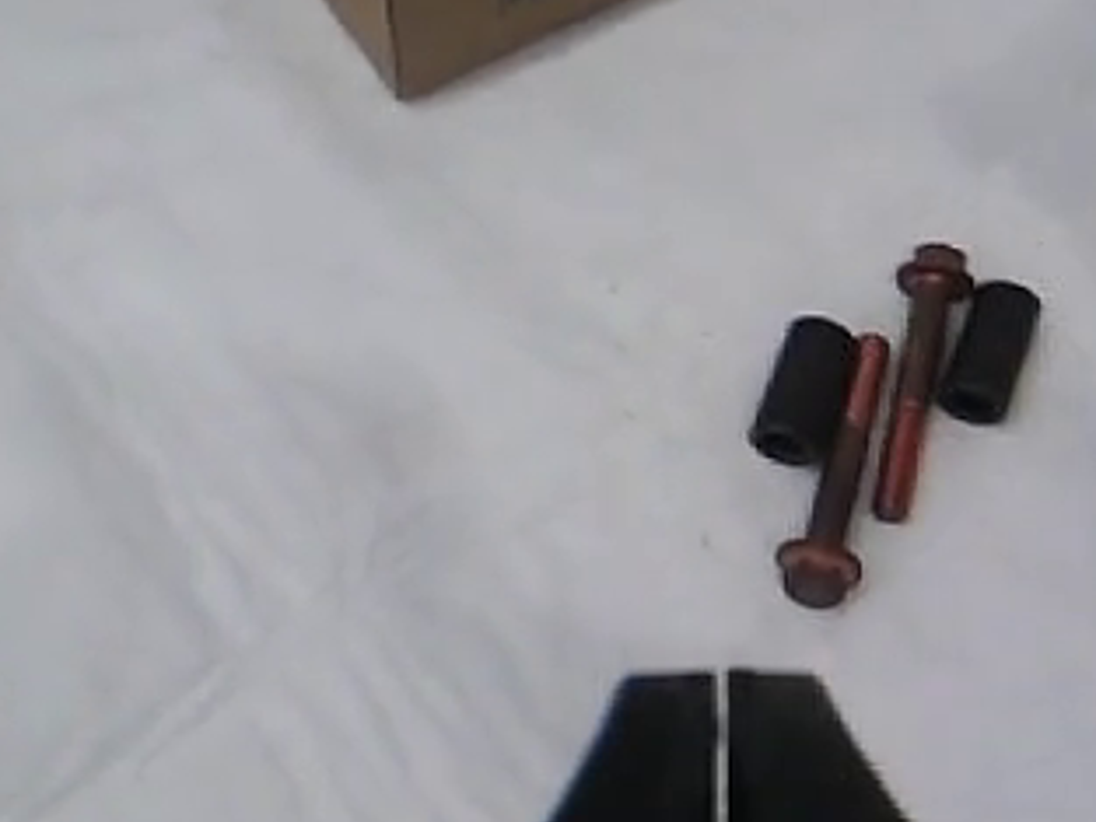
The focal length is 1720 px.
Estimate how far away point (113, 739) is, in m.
0.376
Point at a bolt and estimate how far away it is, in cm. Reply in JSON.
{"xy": [936, 278], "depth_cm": 43.5}
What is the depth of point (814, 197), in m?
0.459
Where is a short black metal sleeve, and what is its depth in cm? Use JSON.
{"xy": [807, 397], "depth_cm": 41.2}
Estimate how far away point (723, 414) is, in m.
0.426
